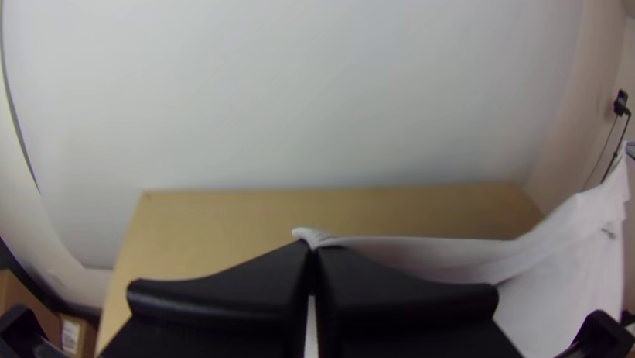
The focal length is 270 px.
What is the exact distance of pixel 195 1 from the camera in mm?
362

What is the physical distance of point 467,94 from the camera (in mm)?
616

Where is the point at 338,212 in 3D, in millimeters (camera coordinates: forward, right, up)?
(588, 46, -74)

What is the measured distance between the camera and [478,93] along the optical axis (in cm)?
62.2

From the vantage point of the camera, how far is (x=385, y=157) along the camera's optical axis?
2.204 ft

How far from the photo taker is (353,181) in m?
0.690

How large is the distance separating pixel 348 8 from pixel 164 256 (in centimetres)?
58.2

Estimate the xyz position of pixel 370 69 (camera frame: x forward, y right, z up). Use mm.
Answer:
(522, 111, 230)

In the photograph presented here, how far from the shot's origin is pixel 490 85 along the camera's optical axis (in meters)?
0.615

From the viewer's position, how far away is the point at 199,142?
525 mm

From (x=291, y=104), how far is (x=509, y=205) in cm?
73.3

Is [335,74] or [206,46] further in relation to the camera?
[335,74]

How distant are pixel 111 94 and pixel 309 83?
42.0 cm

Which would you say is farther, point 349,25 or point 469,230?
point 469,230

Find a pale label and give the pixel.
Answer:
(71, 335)

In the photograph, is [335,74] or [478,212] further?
[478,212]

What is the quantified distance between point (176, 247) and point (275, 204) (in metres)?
0.233

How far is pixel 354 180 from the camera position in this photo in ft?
2.267
